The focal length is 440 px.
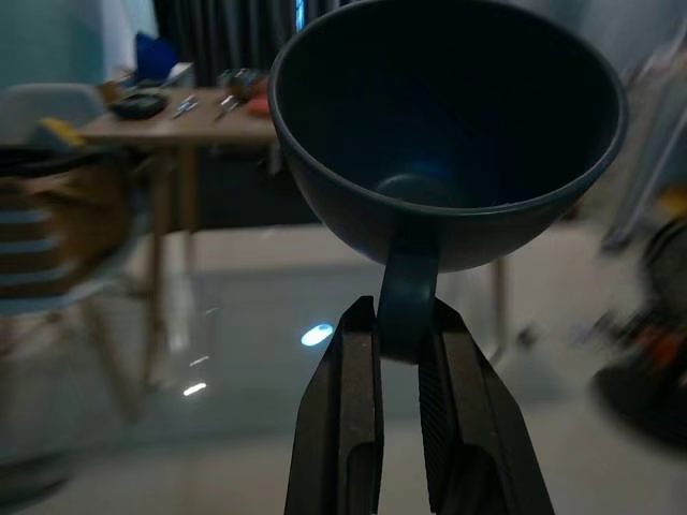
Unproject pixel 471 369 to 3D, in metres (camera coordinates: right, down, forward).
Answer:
(0.023, 0.021, 0.078)

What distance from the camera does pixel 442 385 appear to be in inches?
2.95

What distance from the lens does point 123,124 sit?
3.055 ft

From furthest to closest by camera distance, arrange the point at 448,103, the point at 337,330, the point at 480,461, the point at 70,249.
the point at 70,249 > the point at 448,103 > the point at 337,330 > the point at 480,461

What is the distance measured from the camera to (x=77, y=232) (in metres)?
0.883

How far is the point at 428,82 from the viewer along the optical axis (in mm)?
147

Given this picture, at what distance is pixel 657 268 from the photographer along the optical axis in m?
1.010

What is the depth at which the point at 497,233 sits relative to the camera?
89mm

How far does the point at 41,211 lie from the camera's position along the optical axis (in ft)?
2.672

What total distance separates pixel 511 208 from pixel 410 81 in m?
0.080

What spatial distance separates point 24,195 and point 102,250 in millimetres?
194

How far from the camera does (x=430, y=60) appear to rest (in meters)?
0.141

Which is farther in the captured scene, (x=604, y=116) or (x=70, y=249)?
(x=70, y=249)

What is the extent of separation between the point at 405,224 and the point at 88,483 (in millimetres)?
1138

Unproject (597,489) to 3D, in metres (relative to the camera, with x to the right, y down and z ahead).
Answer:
(0.537, 0.506, 0.912)

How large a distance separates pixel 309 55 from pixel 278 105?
0.023 m

